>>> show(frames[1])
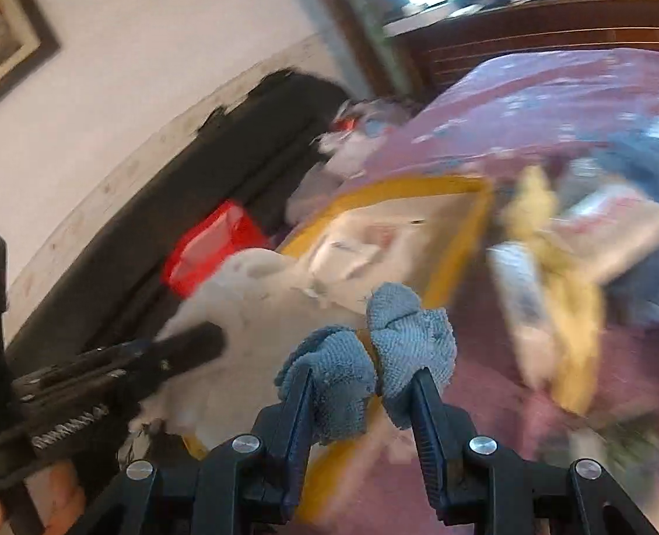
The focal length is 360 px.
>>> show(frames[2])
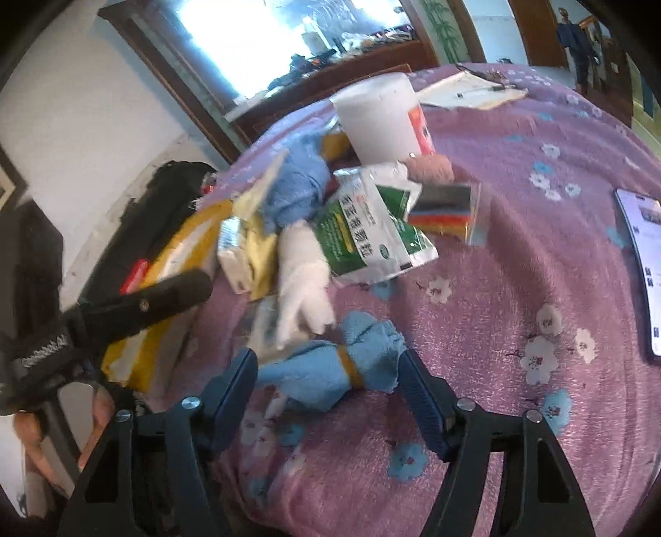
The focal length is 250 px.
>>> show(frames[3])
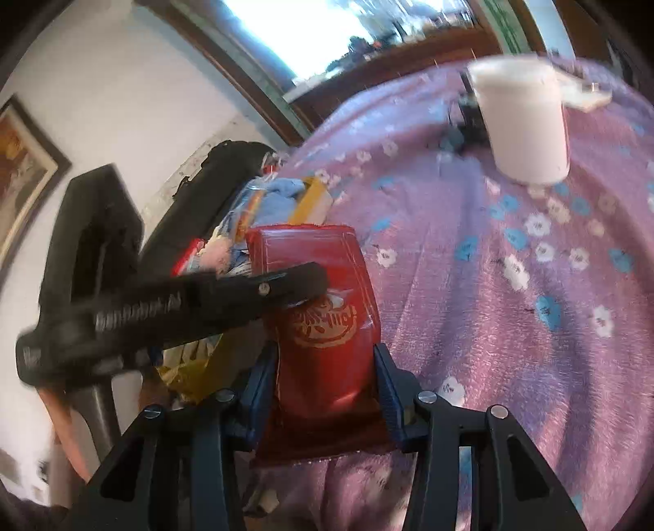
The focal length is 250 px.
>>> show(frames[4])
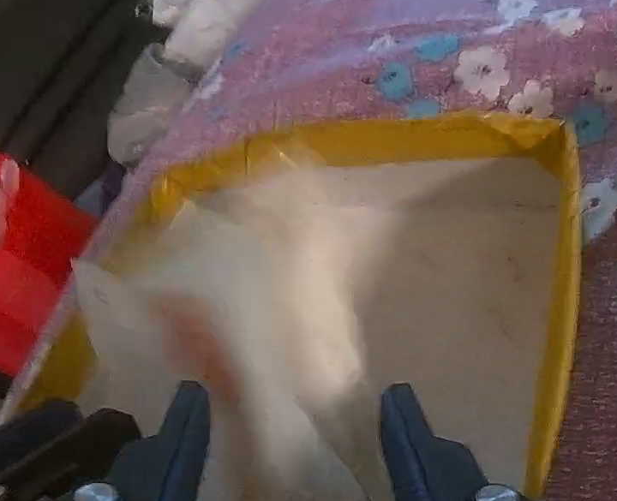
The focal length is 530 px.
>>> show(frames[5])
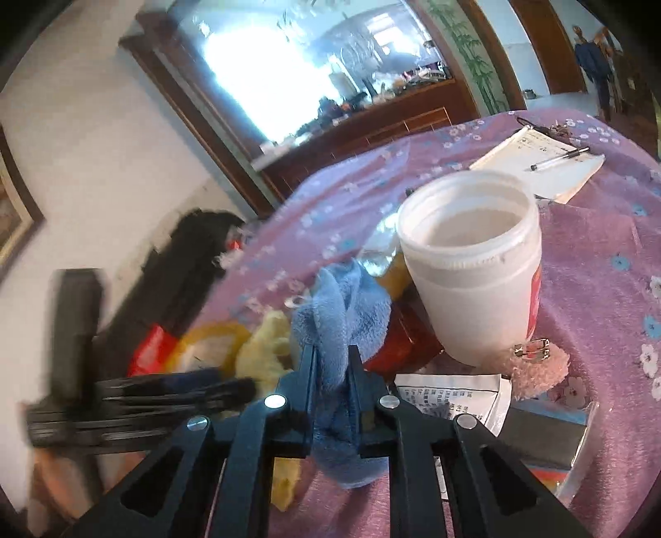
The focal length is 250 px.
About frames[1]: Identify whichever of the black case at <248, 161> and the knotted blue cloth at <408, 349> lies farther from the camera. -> black case
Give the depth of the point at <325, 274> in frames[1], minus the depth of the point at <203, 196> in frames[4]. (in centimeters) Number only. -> 7.2
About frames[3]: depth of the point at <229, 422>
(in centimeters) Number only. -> 6.4
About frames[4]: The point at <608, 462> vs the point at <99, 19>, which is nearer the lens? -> point at <608, 462>
